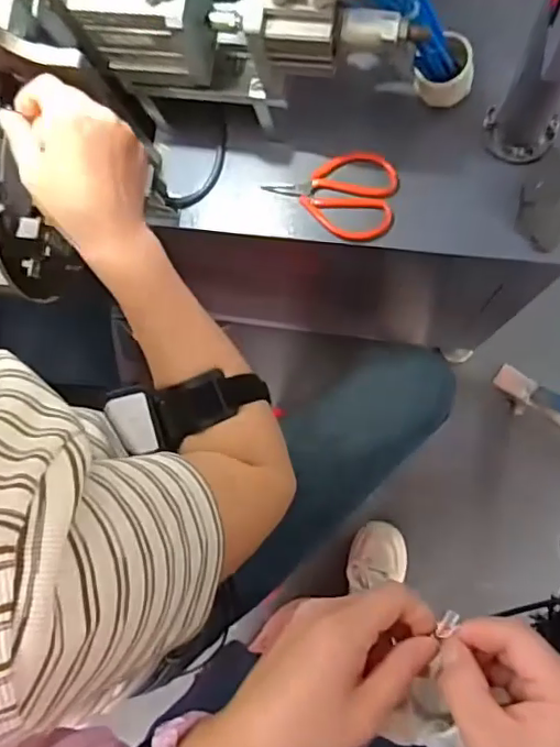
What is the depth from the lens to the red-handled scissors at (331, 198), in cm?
53.6
